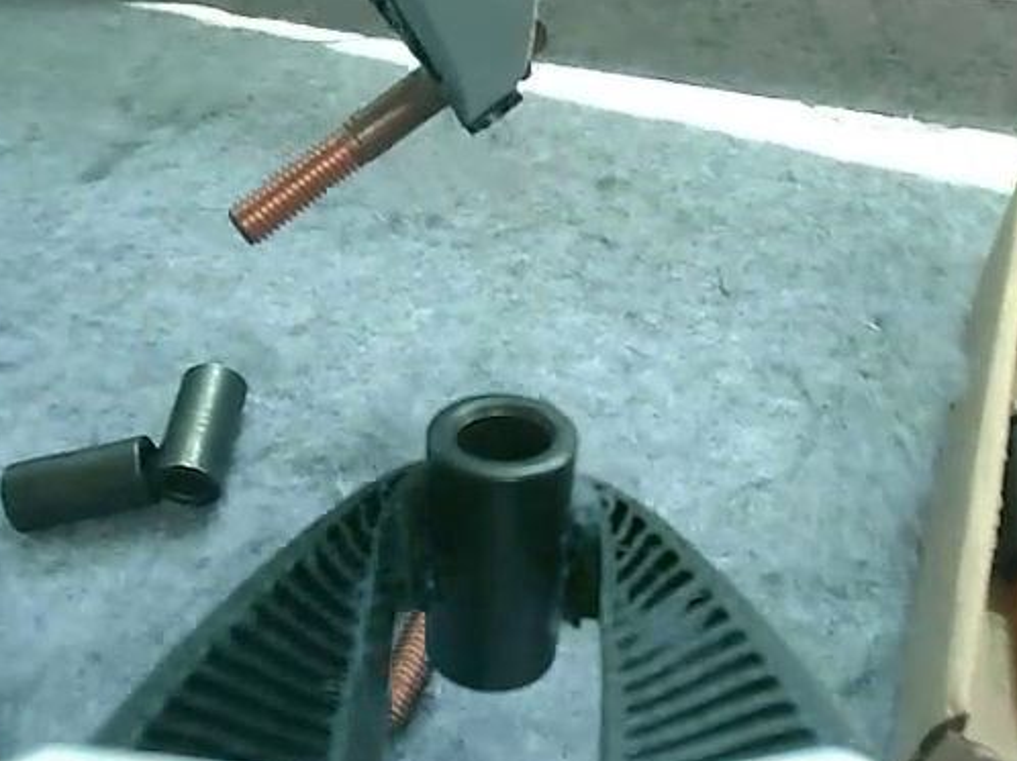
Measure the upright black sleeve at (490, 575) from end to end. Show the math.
Real size ≈ 4.0 cm
Endpoints: (480, 690), (506, 393)
Size in the image = √((506 - 480)² + (690 - 393)²) = 298 px
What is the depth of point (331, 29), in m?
0.413
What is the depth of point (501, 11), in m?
0.144
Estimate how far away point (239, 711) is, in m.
0.082
